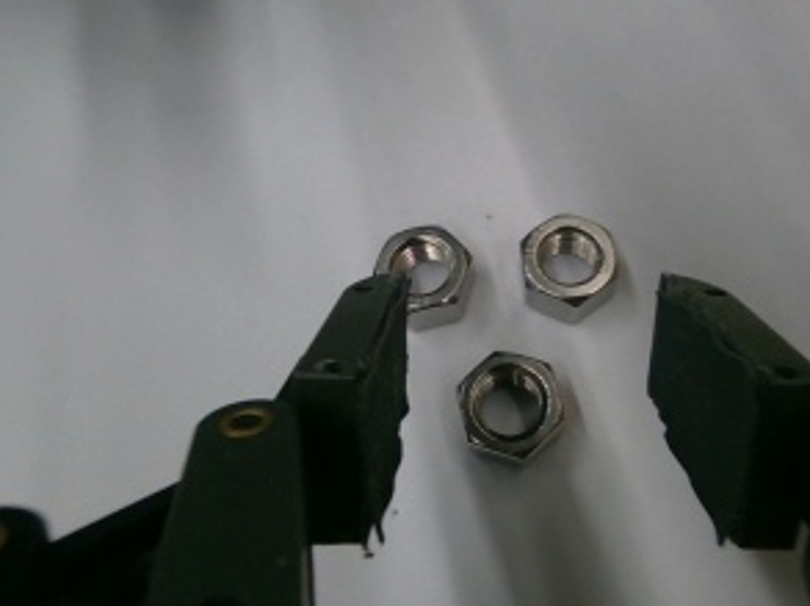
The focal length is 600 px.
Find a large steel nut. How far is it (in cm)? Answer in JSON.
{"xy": [507, 369], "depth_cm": 12.6}
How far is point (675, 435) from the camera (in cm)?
9.1
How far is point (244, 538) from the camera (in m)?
0.053
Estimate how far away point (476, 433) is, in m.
0.120
